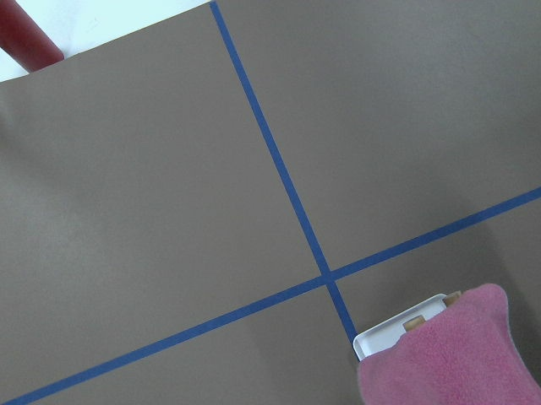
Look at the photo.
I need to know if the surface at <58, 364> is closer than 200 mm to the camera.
No.
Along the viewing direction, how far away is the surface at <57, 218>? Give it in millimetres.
462
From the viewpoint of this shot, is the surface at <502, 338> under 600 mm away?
Yes.
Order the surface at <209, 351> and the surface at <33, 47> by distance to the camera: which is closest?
surface at <209, 351>
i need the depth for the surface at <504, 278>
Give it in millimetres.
389
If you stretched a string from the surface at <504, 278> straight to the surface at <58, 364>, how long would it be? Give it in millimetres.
464
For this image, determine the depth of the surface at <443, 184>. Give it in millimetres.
424
